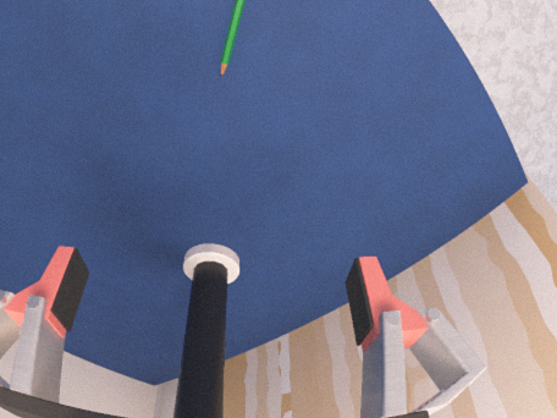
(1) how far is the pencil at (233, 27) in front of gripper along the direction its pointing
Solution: Around 26.8 cm to go.
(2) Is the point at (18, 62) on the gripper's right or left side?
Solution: Left.
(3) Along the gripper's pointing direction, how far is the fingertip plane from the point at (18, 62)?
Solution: It's 27.6 cm.
